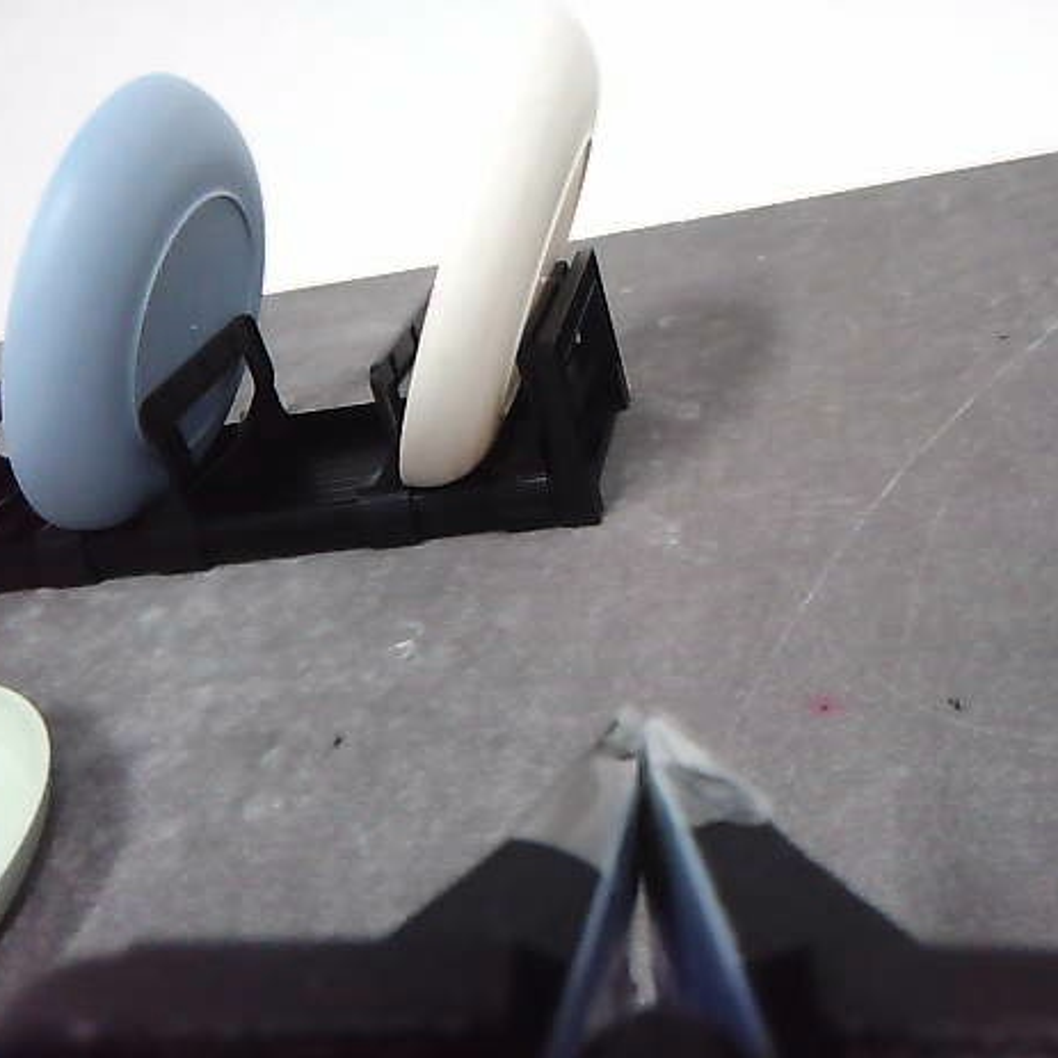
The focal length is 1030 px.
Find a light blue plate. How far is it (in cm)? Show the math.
Location: (147, 241)
Opposite edges: (22, 491), (224, 112)
Span in pixels = sqrt((224 - 22)^2 + (491 - 112)^2) = 429 px
Real span ≈ 17.6 cm
Depth = focal length * real span / span in pixels = 1030 * 17.6 / 429 = 42.3 cm
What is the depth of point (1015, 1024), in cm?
5.3
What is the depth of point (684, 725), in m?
0.315
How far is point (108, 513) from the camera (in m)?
0.441
